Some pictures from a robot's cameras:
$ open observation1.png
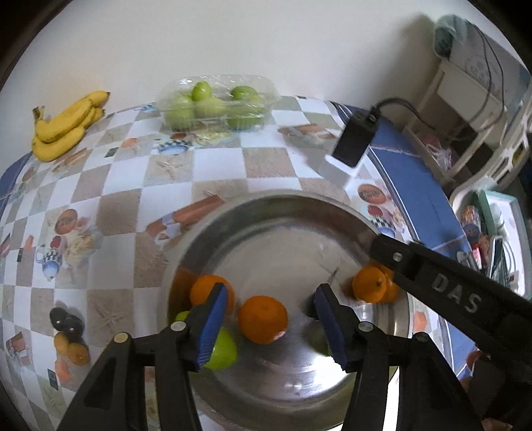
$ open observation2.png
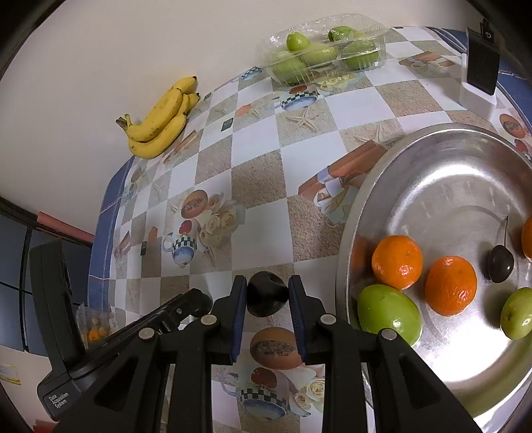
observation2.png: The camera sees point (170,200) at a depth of 29.6 centimeters.
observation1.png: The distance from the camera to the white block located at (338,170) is 24.7 centimeters.
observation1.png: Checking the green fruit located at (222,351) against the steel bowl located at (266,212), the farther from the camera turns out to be the steel bowl.
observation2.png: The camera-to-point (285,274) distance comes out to 17.3 centimeters.
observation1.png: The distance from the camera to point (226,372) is 14.5 centimeters.
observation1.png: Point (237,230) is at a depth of 19.6 centimeters.
